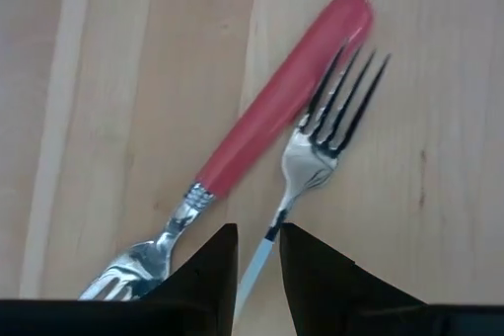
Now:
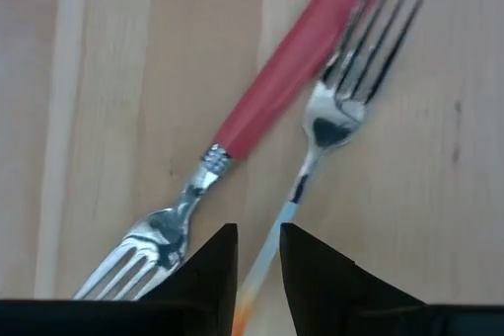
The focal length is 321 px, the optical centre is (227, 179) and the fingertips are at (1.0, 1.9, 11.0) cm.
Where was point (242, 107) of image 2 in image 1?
[224, 149]
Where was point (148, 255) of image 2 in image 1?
[129, 286]
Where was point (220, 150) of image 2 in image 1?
[202, 189]
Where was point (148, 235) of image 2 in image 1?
[130, 267]
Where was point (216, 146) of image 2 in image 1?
[198, 185]
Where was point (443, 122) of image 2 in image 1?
[410, 168]
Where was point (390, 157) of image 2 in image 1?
[361, 200]
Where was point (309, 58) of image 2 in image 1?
[287, 106]
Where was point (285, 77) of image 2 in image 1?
[264, 124]
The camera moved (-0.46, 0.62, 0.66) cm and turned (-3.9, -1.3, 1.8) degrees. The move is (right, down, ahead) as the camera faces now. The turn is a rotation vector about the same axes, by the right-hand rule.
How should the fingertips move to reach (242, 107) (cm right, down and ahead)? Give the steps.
In image 1: (224, 149)
Lens distortion: small
With the camera's turn undone = (224, 149) rotated by (3.9, 1.3, -1.8) degrees = (230, 127)
Shift in y = 127 − 107 = 20 px
Pixels from centre = 127 − 179 = -52 px
Depth = (focal length × move down − pixels from centre × move ahead) / shift = (321 × 0.62 − (-52) × 0.66) / 20 = (199.02 − (-34.32)) / 20 = 233.34 / 20 = 11.7 cm
Right of the camera = (x − centre x) × depth / focal length = (242 − 227) × 11.7 / 321 = 0.5 cm
Down from the camera = (y − centre y) × depth / focal length = (107 − 179) × 11.7 / 321 = -2.6 cm
From the fingertips = (right, down, depth) − fingertips = (0.5, -2.6, 11.7) − (1.0, 1.9, 11.0) = (-0.5, -4.5, 0.7) cm
Between the fingers? no
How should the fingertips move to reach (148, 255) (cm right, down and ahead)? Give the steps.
In image 1: (129, 286)
Lens distortion: small
With the camera's turn undone = (129, 286) rotated by (3.9, 1.3, -1.8) degrees = (142, 264)
Shift in y = 264 − 255 = 9 px, too small to triangulate
Estimated depth ≈ 13.4 cm
Right of the camera = (x − centre x) × depth / focal length = (148 − 227) × 13.4 / 321 = -3.3 cm
Down from the camera = (y − centre y) × depth / focal length = (255 − 179) × 13.4 / 321 = 3.2 cm
From the fingertips = (right, down, depth) − fingertips = (-3.3, 3.2, 13.4) − (1.0, 1.9, 11.0) = (-4.3, 1.3, 2.4) cm
Between the fingers? no
